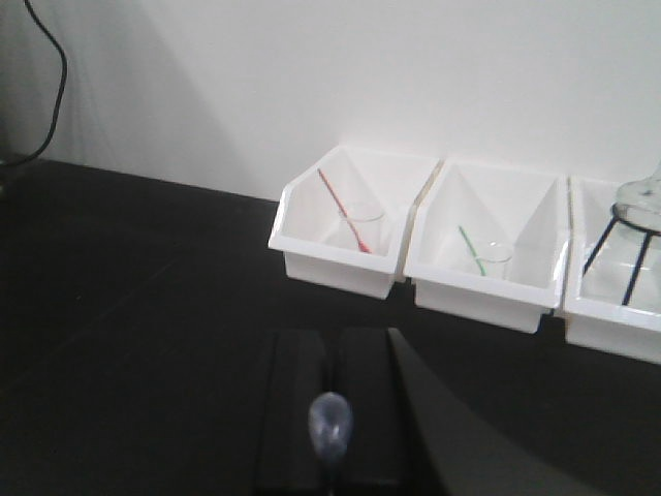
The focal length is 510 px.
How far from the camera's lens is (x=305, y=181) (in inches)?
24.48

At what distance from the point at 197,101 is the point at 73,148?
0.963ft

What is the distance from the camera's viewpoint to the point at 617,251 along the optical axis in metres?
0.54

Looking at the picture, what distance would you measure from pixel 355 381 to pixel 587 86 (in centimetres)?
61.3

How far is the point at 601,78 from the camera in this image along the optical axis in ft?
1.93

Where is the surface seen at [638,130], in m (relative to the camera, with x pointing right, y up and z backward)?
(0.358, 0.117, -0.600)

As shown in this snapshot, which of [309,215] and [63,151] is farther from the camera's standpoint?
[63,151]

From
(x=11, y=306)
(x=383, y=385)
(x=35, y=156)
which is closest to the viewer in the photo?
(x=383, y=385)

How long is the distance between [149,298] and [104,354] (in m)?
0.10

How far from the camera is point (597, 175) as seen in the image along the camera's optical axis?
2.093 feet

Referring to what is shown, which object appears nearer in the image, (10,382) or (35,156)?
(10,382)

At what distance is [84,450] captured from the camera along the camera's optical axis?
1.302 ft

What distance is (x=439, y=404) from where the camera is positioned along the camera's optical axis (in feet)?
0.28

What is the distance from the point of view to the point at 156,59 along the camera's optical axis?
0.79 m

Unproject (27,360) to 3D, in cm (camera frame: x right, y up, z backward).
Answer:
(-28.6, -12.2, -48.1)

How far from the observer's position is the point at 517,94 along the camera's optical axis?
2.060ft

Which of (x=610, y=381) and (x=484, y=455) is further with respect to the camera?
(x=610, y=381)

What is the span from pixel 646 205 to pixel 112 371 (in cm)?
52.8

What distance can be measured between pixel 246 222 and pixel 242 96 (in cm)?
18.9

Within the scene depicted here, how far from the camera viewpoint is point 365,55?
2.205ft

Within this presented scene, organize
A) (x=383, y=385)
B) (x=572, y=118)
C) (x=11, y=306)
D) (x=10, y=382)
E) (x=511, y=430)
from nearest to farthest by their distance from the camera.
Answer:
(x=383, y=385), (x=511, y=430), (x=10, y=382), (x=11, y=306), (x=572, y=118)

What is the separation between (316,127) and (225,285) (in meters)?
0.28

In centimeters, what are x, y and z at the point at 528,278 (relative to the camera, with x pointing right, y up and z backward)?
(22.2, -5.4, -58.0)
